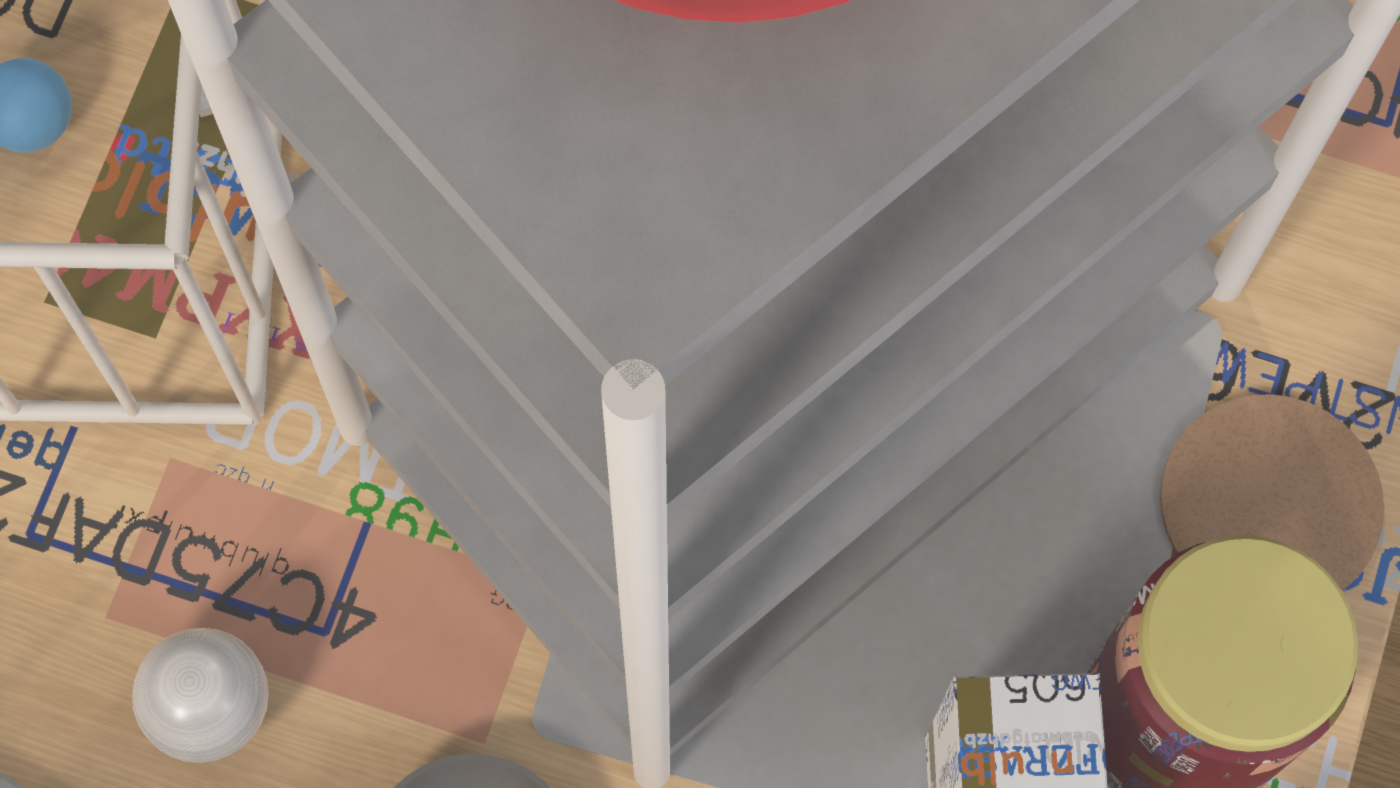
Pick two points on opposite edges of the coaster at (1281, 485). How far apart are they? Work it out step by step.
Real size ≈ 9.7 cm
Edges: (1167, 460), (1383, 508)
Size in the image = √((1383 - 1167)² + (508 - 460)²) = 221 px
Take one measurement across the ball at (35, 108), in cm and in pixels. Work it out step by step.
Real size ≈ 4.0 cm
Edges: (35, 60), (35, 150)
Size in the image = 150 - 60 = 90 px
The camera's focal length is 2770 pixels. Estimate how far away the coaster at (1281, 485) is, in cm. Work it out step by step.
Depth = focal length × real size / size in the image = 2770 × 9.7 / 221 = 121.6 cm
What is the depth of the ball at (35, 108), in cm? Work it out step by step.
Depth = focal length × real size / size in the image = 2770 × 4.0 / 90 = 123.1 cm
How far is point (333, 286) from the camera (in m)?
1.259
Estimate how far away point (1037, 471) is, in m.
1.234
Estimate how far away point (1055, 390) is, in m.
1.228
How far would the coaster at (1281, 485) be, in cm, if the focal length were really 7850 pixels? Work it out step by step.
Depth = focal length × real size / size in the image = 7850 × 9.7 / 221 = 344.5 cm
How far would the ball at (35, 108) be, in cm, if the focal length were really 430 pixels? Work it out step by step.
Depth = focal length × real size / size in the image = 430 × 4.0 / 90 = 19.1 cm
